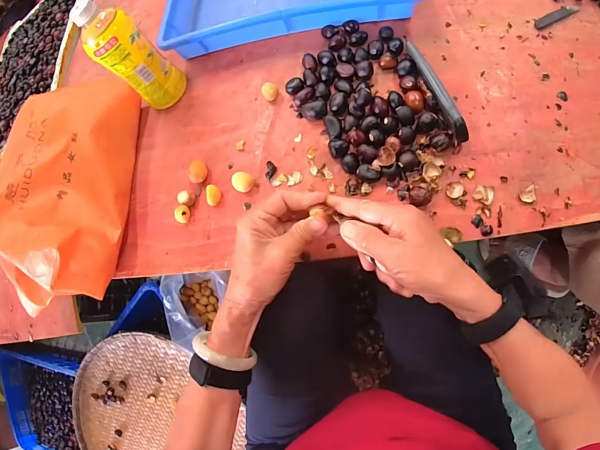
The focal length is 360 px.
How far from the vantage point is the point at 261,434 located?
39.8cm

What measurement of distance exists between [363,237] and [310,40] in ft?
0.954

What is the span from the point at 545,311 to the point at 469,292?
0.576 m

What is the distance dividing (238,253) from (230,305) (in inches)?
1.88

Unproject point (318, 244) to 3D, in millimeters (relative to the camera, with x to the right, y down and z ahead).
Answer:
(21, 21, 386)

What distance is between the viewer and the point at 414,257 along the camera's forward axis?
267mm

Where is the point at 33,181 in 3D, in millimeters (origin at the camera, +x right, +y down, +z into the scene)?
(-385, -59, 400)

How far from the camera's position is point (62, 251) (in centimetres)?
36.6

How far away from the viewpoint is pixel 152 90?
424 mm

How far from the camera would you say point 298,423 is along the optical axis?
1.242 ft

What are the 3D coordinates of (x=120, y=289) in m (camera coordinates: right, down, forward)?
(-0.444, 0.156, 0.783)

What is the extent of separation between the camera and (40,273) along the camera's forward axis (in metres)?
0.363

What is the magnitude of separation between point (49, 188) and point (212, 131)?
257 mm

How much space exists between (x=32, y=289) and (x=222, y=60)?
441 millimetres

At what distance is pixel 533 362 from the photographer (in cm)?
24.2

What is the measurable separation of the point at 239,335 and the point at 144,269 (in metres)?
0.194

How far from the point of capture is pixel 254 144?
1.406 ft

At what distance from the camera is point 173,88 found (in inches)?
17.48
